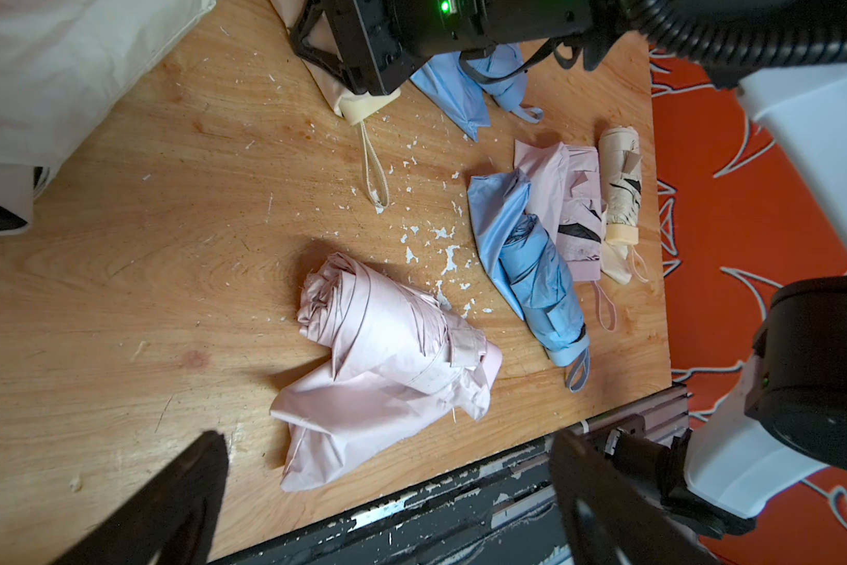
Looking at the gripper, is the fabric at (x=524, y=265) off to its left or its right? right
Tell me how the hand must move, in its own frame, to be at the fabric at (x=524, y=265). right by 138 mm, down by 83 mm, forward by 244 mm
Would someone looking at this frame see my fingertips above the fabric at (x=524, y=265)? no
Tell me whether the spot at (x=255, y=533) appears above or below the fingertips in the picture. below
